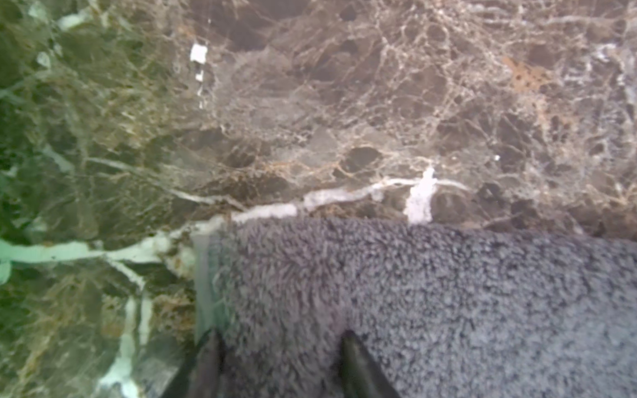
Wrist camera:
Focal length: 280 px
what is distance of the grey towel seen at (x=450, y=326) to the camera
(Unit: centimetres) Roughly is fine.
Approximately 11cm
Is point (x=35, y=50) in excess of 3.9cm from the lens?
Yes
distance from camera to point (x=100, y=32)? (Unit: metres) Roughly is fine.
Approximately 0.08m
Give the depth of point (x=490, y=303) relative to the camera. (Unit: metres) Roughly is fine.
Approximately 0.11m
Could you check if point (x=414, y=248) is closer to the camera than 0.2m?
Yes
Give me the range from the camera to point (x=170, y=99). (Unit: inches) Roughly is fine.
Approximately 3in
